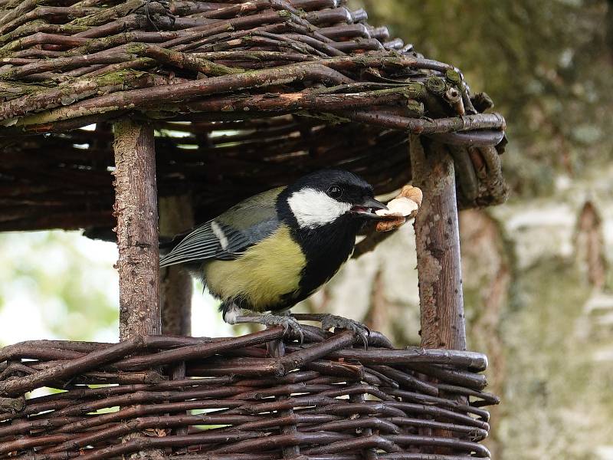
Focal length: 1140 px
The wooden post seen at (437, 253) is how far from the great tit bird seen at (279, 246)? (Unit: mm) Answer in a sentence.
The actual distance between the great tit bird seen at (279, 246) and the wooden post seen at (437, 253) is close to 58 millimeters.
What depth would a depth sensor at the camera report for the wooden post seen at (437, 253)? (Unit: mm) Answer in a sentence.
The wooden post seen at (437, 253) sits 379 millimeters from the camera.
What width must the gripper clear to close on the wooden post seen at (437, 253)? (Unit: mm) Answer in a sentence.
The real width of the wooden post seen at (437, 253) is roughly 13 millimeters.
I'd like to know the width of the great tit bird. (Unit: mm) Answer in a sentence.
The great tit bird is approximately 53 millimeters in width.
